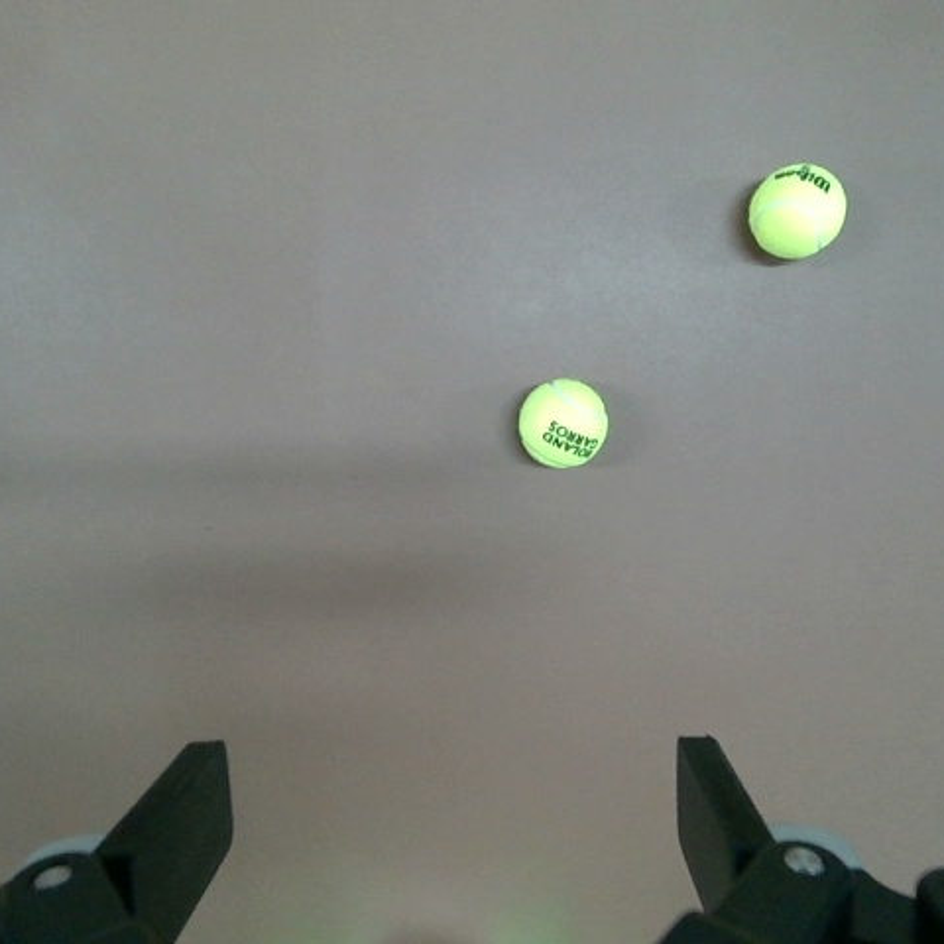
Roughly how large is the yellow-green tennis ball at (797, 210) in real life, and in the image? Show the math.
Actual span: about 6.6 cm
Edge pixels: (766, 179), (828, 242)
Span in pixels = sqrt((828 - 766)^2 + (242 - 179)^2) = 88 px
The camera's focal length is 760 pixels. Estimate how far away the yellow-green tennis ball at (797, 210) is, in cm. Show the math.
Distance = focal length * actual span / span in pixels = 760 * 6.6 / 88 = 57.0 cm
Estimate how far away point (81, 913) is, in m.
0.10
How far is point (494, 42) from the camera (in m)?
0.58
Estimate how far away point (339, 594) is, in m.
0.65
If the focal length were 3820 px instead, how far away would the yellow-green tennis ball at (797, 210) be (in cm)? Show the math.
Distance = focal length * actual span / span in pixels = 3820 * 6.6 / 88 = 286.5 cm
